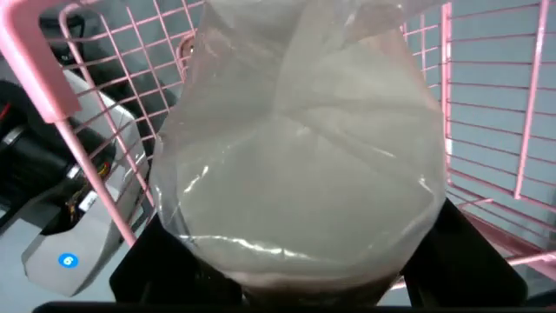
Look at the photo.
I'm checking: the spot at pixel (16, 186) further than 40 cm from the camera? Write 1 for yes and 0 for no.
1
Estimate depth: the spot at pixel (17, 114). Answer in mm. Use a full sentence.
Along the camera's viewing axis, the spot at pixel (17, 114) is 634 mm out.
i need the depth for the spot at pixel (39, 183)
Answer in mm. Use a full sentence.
Measured from the camera, the spot at pixel (39, 183) is 705 mm away.
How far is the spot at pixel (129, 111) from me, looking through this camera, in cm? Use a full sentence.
The estimated depth of the spot at pixel (129, 111) from the camera is 66.5 cm.
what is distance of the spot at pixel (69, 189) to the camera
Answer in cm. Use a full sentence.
The z-distance from the camera to the spot at pixel (69, 189) is 79.6 cm.
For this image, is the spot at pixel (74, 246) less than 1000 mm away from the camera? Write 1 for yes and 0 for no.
1
